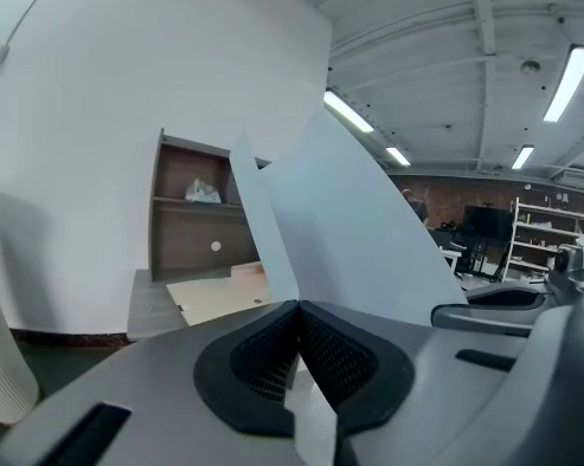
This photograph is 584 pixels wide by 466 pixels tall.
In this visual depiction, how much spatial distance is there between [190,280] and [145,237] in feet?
0.927

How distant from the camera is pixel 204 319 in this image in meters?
0.496

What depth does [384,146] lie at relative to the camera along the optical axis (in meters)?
3.793

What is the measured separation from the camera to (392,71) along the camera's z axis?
149.2cm

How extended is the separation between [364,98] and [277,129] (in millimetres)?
2306

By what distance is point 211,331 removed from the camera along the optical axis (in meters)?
0.067

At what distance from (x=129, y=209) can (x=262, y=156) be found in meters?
0.712

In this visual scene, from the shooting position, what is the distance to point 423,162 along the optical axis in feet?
13.821

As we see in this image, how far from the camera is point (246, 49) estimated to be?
2.266 feet

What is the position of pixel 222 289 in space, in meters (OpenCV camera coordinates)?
(-0.283, 0.233, 0.702)

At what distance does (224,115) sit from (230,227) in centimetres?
58.4

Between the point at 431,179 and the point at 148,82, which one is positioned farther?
the point at 431,179

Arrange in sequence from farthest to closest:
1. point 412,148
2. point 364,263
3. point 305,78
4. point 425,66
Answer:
point 412,148 > point 425,66 > point 305,78 > point 364,263

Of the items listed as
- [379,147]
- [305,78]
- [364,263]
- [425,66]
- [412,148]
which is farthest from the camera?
[379,147]

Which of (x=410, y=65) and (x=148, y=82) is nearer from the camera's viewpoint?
(x=148, y=82)

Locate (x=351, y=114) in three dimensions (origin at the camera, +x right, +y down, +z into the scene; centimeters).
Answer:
(82.6, -164.3, 209.7)

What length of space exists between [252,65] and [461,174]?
5.759m

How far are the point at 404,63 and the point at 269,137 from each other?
1.993m

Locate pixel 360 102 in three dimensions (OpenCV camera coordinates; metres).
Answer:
(1.123, -2.111, 2.354)

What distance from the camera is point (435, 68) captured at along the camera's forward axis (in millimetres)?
1210

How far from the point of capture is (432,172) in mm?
4128

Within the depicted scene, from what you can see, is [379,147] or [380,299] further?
[379,147]

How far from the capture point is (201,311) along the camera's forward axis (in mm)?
529
